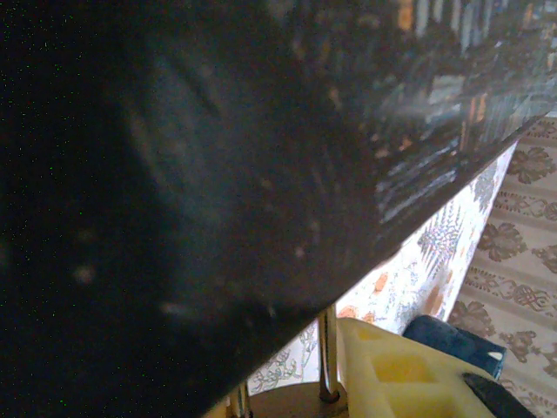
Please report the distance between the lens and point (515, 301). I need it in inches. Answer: 20.3 inches or so.
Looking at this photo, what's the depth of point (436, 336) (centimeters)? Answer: Depth: 34.4 centimeters.
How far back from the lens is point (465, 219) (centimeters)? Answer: Estimated at 42.4 centimeters.
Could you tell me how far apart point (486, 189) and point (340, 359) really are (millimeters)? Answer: Looks like 485 millimeters.
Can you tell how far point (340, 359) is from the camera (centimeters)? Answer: 7.4 centimeters from the camera.
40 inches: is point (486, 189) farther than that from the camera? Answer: no
